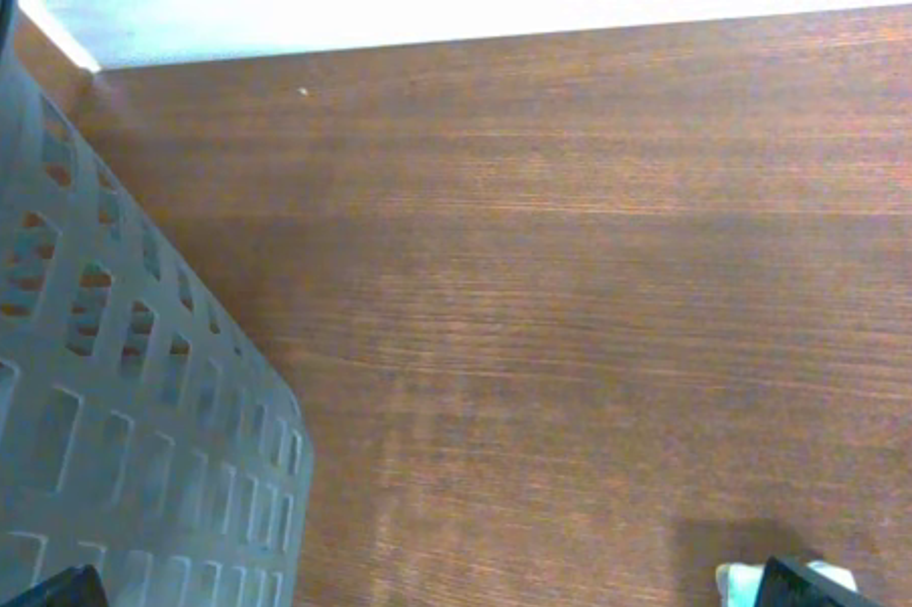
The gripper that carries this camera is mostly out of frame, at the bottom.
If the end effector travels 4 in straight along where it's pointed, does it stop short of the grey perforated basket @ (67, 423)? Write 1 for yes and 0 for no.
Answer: 0
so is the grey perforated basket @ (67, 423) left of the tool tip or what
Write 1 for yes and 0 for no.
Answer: 1
